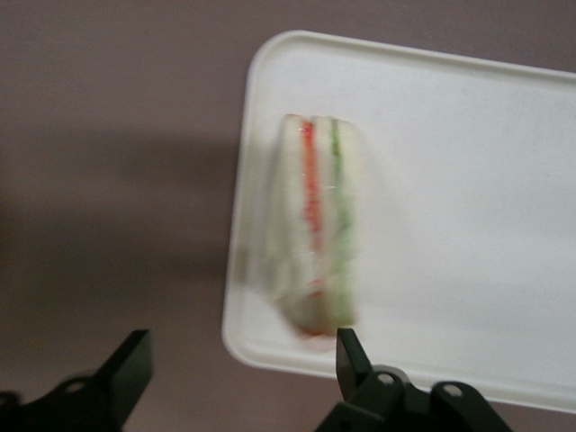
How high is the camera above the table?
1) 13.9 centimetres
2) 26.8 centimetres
2)

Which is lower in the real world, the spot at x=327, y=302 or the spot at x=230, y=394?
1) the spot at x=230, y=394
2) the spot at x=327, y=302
1)

